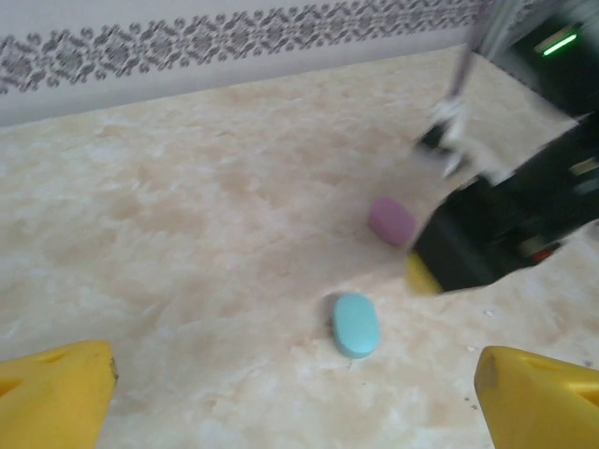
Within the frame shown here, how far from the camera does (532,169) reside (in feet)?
0.785

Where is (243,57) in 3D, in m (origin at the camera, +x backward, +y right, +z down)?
(-0.591, -0.080, -0.274)

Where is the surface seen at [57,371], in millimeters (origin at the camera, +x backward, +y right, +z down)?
(-76, -49, 30)

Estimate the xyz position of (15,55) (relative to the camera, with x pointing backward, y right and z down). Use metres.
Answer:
(-0.448, -0.342, -0.212)

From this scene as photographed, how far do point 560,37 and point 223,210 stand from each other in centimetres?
34.4

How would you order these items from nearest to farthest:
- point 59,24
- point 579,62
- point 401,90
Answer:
point 579,62 → point 59,24 → point 401,90

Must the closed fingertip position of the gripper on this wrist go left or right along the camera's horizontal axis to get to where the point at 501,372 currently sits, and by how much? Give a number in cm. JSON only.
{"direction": "right", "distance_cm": 4.7}

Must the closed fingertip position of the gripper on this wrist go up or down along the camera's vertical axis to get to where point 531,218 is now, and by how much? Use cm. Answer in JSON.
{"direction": "up", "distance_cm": 4.0}

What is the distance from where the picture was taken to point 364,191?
0.485 m

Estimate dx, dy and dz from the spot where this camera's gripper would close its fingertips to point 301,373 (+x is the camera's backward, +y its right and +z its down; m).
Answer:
(-0.240, 0.007, 0.099)

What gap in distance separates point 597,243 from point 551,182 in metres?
0.343

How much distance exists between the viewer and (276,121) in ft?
1.826

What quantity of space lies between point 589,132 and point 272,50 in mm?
502

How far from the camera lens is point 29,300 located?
34.7 centimetres

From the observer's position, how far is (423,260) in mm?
256

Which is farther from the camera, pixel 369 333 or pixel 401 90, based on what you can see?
pixel 401 90

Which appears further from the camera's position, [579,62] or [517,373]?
[579,62]

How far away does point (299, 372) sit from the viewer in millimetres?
334

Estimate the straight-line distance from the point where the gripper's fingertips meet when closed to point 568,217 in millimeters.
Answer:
219

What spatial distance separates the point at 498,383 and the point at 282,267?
322mm

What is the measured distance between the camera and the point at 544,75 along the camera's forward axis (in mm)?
204

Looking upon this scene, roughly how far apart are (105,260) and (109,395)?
12.72 inches

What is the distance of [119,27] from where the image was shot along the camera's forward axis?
479 mm

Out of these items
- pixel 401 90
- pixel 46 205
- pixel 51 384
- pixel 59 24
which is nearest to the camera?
pixel 51 384

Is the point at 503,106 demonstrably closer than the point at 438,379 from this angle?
No

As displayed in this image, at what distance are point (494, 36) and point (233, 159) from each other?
2.251 ft

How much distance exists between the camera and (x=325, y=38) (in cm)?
63.7
